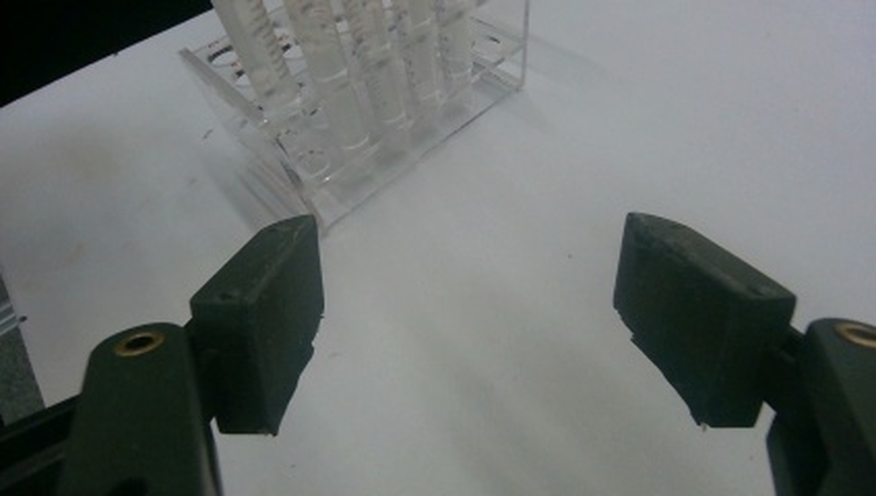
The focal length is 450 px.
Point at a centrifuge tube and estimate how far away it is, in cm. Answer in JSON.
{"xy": [321, 25], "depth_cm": 17.4}
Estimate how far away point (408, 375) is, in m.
0.182
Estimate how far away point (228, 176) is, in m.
0.259
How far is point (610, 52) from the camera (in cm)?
28.5
